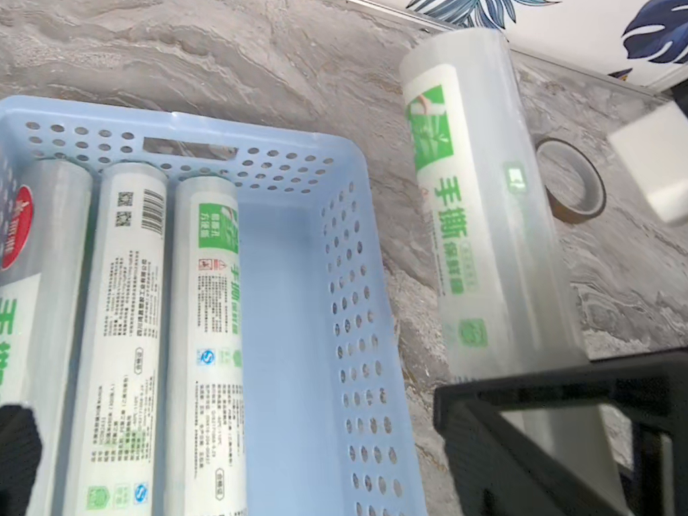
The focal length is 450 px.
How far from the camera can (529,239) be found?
0.560 ft

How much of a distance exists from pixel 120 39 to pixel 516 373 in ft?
1.267

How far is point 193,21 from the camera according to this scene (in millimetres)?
401

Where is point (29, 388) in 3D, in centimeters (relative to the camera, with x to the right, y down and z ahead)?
(-16.6, 6.6, 22.2)

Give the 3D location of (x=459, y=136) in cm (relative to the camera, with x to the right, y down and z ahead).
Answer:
(4.0, -4.2, 17.3)

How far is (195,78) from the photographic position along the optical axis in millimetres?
383

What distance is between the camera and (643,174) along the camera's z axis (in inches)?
6.46

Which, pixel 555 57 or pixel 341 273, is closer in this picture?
pixel 341 273

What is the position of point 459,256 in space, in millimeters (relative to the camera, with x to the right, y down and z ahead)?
(38, -2, 174)

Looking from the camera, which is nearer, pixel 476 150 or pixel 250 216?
pixel 476 150

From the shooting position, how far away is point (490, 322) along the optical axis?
169 mm

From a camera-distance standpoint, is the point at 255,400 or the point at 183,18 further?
the point at 183,18

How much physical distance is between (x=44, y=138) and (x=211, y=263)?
13.0 cm

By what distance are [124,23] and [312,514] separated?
40.0 centimetres

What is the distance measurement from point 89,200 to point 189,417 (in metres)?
0.145

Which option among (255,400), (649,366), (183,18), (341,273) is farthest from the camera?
(183,18)

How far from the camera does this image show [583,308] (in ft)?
1.655

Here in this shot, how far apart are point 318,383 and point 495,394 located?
8.27 inches

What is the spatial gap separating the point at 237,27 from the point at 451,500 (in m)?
0.420

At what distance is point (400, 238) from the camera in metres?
0.433

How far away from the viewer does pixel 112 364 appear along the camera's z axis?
0.246 m

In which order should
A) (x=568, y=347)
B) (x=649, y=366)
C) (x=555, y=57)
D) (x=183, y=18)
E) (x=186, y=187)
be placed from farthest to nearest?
(x=555, y=57) > (x=183, y=18) > (x=186, y=187) > (x=568, y=347) > (x=649, y=366)

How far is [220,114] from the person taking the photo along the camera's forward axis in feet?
1.258
